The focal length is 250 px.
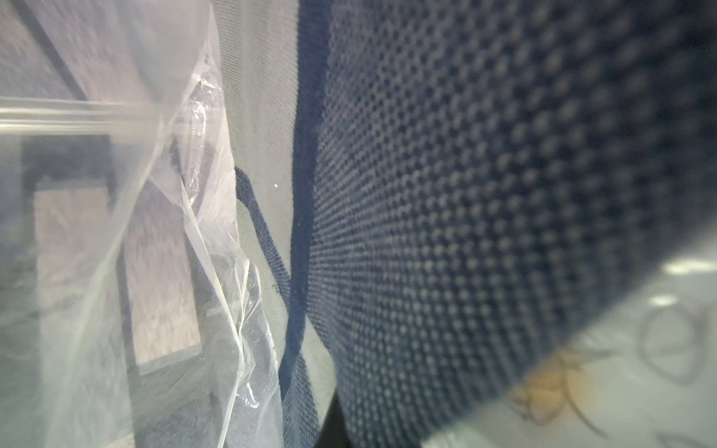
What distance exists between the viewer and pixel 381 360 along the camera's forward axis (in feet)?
0.221

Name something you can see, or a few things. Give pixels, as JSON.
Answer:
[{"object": "bag", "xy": [185, 195]}]

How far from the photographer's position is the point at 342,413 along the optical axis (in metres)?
0.065

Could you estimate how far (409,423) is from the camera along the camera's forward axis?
61 millimetres

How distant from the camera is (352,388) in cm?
6.9
